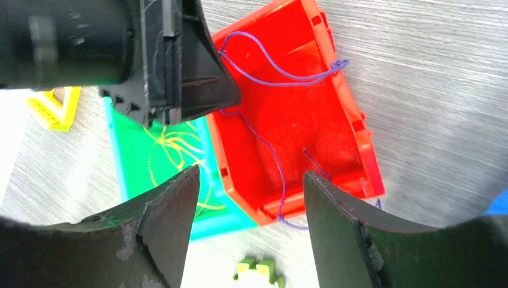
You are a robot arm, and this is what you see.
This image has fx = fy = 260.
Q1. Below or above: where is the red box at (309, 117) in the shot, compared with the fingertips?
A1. Above.

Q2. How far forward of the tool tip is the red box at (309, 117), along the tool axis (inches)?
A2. About 4.5 in.

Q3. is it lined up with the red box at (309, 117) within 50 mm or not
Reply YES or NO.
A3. NO

